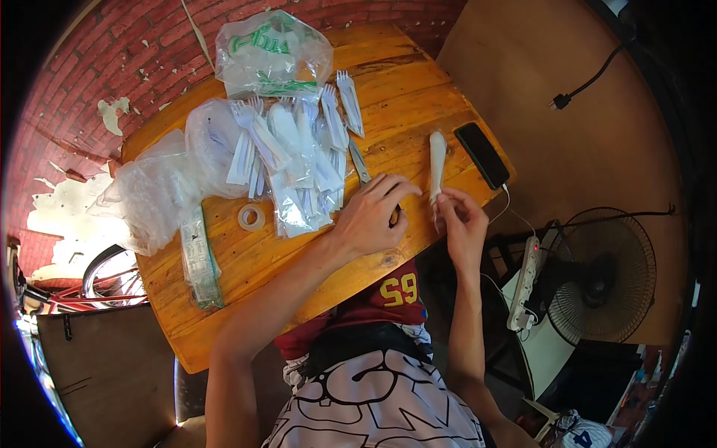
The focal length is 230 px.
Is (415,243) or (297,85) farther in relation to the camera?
(415,243)

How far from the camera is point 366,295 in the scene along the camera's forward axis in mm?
536

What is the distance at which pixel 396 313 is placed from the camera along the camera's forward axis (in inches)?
19.84

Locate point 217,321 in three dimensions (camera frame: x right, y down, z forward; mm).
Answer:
(-237, 166, 317)

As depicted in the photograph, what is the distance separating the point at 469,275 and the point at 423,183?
7.54 inches

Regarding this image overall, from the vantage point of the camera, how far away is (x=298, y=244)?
366 millimetres

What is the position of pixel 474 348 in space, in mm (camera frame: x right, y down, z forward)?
(212, 222, 327)

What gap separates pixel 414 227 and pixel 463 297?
151 millimetres

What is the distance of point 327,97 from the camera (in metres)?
0.393

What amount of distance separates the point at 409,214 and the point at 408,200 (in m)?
0.025

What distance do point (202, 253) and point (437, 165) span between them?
1.448ft

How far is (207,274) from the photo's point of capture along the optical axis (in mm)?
327

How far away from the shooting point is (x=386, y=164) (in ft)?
1.359

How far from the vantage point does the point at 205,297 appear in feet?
1.052

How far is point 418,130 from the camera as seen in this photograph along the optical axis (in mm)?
436

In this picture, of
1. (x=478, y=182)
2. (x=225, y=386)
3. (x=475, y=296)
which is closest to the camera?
(x=225, y=386)

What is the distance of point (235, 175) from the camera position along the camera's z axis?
30.8 cm

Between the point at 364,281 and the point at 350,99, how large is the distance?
0.344 m

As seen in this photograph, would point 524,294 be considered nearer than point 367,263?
No

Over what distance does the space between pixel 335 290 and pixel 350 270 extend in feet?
0.138

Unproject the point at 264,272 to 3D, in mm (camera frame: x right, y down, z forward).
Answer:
(-151, 79, 354)

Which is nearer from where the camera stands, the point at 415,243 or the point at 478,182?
the point at 415,243

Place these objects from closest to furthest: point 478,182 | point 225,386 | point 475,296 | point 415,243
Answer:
point 225,386, point 475,296, point 415,243, point 478,182
